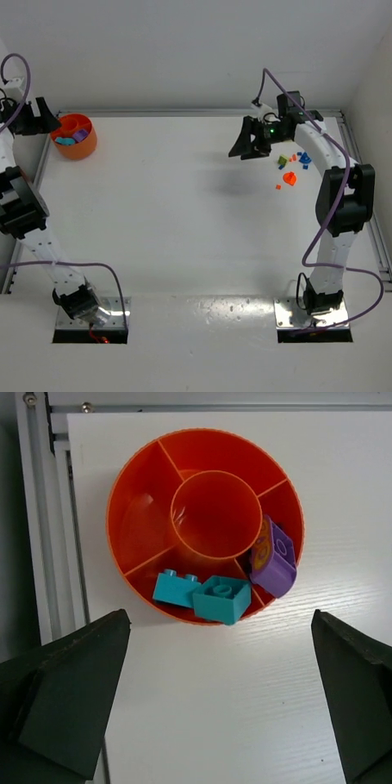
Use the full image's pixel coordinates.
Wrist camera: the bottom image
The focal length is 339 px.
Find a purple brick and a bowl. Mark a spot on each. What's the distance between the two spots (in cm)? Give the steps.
Purple brick: pixel (276, 567), depth ≈ 23.1 cm
Bowl: pixel (140, 457), depth ≈ 24.7 cm
Gap in the image plane ≈ 12.7 cm
Depth gap = 24.7 − 23.1 = 1.6 cm
Total distance = √(gap in the image plane² + depth gap²) = √(12.7² + 1.6²) = 12.8 cm
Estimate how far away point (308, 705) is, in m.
0.350
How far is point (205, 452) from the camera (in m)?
0.284
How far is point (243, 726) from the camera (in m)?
0.332
